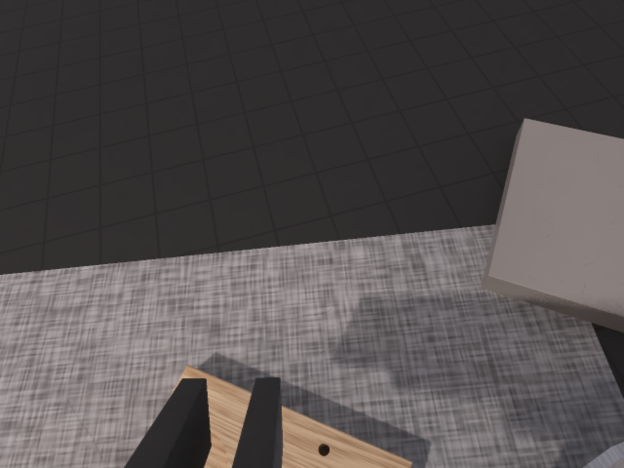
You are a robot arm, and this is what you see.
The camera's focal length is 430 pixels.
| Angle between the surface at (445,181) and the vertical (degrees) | 90 deg |
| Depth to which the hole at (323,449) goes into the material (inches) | 0.3 in |
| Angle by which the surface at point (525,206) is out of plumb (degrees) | 90 deg |
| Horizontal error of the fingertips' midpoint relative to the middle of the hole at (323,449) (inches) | 1.0 in |
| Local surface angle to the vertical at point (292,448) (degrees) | 90 deg |
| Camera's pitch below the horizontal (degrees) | 59 deg |
